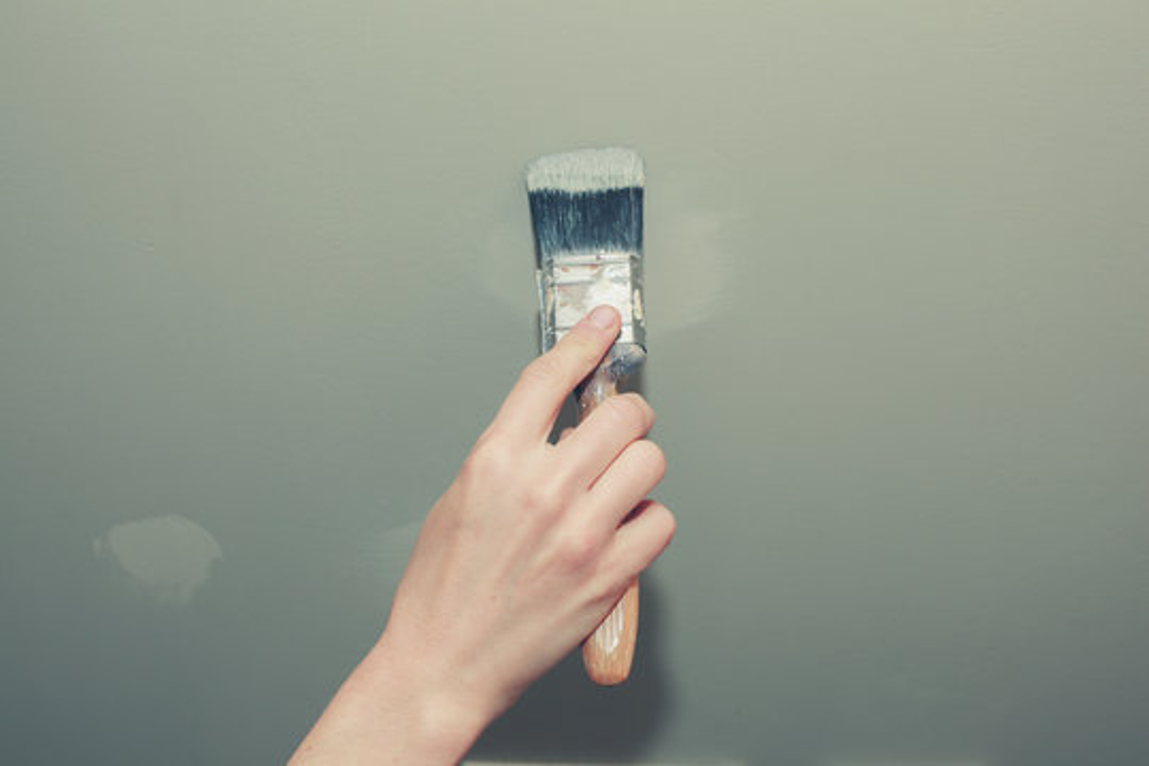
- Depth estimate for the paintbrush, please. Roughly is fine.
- 41 cm.
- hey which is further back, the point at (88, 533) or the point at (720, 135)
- The point at (88, 533).
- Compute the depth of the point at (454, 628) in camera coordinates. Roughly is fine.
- 36 cm.
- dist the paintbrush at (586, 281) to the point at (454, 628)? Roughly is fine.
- 15 cm.
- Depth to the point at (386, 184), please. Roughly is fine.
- 45 cm.
